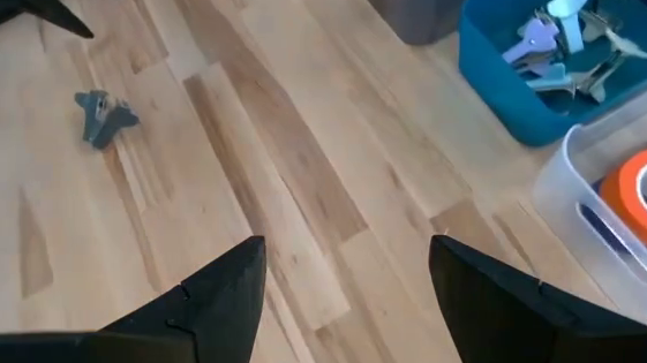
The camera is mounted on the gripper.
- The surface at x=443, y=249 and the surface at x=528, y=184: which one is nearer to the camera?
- the surface at x=443, y=249
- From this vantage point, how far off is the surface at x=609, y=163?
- 29.6 centimeters
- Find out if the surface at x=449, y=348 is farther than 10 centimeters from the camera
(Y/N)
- Y
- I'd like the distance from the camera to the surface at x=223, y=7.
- 41.4 centimeters
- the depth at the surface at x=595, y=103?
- 31.1 centimeters
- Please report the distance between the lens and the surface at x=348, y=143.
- 33.6 centimeters
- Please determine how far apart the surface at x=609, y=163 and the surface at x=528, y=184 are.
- 6.4 centimeters
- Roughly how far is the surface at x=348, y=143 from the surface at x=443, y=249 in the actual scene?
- 24.6 centimeters
